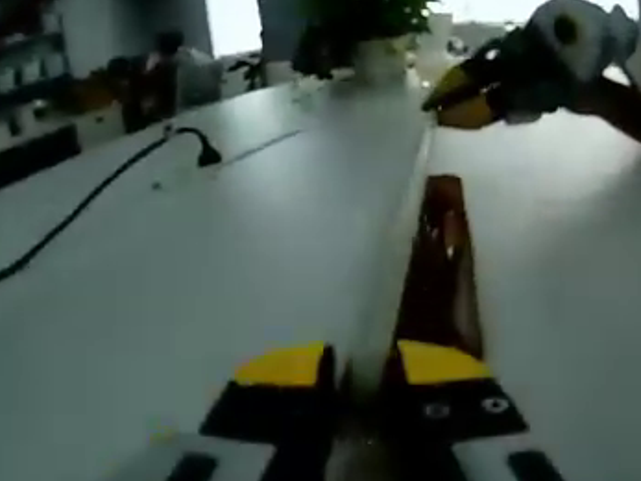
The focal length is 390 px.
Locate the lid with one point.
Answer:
(405,230)

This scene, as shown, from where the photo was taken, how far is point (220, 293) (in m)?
0.261

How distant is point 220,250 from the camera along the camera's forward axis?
0.316 meters

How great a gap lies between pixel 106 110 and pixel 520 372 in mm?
3004

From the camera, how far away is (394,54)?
2.893 feet

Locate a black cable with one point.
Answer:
(30, 258)

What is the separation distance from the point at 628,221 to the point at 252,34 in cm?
396.7

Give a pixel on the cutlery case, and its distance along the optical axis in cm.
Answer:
[431, 271], 21.5 cm

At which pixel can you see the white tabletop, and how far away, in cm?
(132,326), 23.9 cm

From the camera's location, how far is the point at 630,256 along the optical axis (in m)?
0.197

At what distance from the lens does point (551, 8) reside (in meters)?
0.222

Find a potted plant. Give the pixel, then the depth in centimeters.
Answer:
(362, 21), 91.1 centimeters

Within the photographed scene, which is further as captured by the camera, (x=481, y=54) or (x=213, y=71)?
(x=213, y=71)

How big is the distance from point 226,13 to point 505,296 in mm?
4324

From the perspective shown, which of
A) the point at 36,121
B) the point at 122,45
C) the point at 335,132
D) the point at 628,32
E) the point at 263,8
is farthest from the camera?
the point at 122,45

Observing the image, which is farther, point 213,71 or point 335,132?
point 213,71

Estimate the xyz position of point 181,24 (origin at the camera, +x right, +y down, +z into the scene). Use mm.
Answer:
(-1828, -2589, 4082)

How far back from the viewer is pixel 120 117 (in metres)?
2.538

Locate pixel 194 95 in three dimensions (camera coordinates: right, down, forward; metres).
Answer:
(-0.893, -0.964, 2.442)

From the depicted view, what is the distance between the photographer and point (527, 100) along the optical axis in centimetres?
26.1

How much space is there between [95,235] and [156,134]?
58.8 centimetres

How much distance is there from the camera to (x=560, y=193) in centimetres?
29.2
